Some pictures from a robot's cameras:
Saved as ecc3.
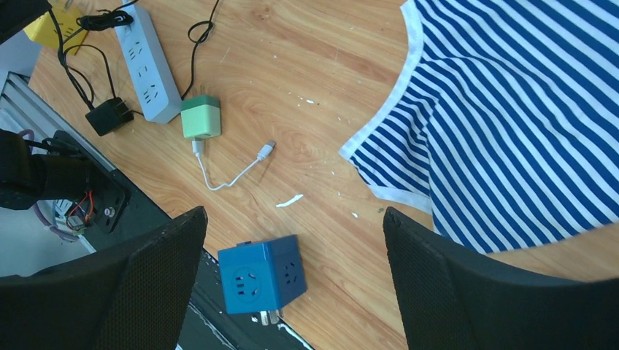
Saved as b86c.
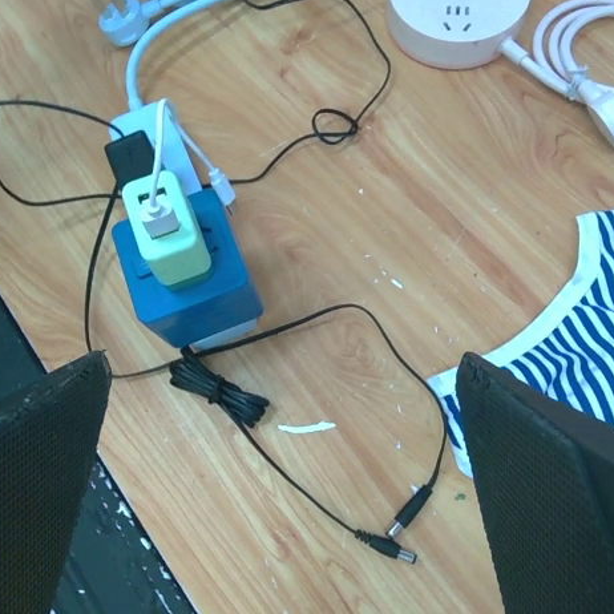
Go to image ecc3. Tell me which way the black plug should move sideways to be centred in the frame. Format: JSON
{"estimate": "right"}
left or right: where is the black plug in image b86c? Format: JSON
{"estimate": "right"}
